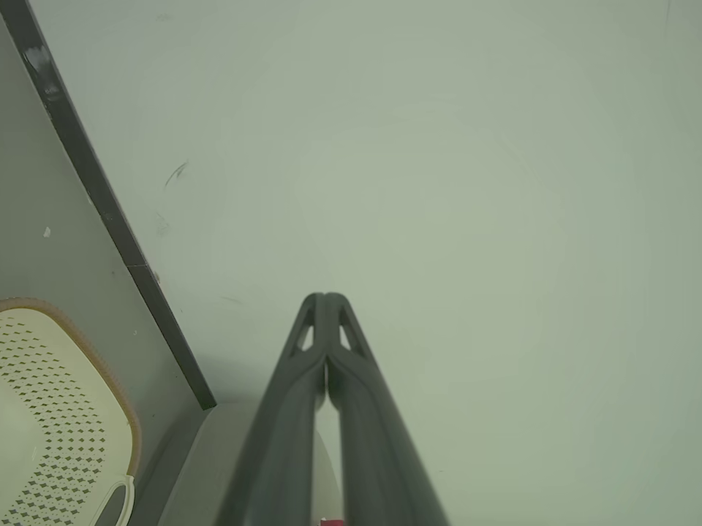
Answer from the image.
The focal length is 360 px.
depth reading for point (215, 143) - 51.5 cm
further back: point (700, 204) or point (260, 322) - point (260, 322)
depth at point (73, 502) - 40.0 cm
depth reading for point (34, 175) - 46.7 cm
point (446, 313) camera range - 64.8 cm
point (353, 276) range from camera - 62.5 cm
